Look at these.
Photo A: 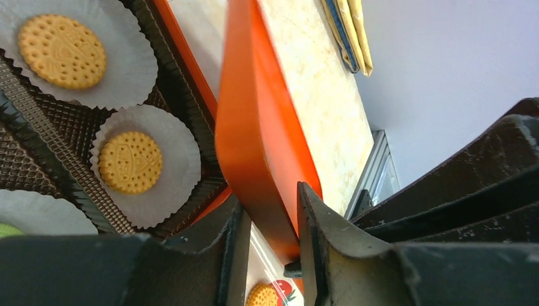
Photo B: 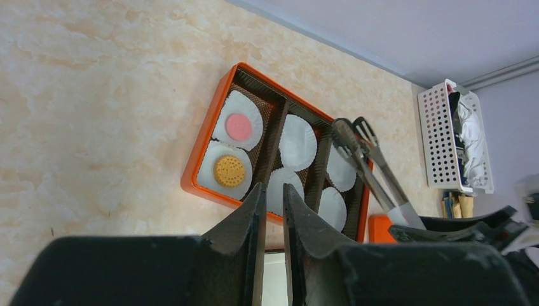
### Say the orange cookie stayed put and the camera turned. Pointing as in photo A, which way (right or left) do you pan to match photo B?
left

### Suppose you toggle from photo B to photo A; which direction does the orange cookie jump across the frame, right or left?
left

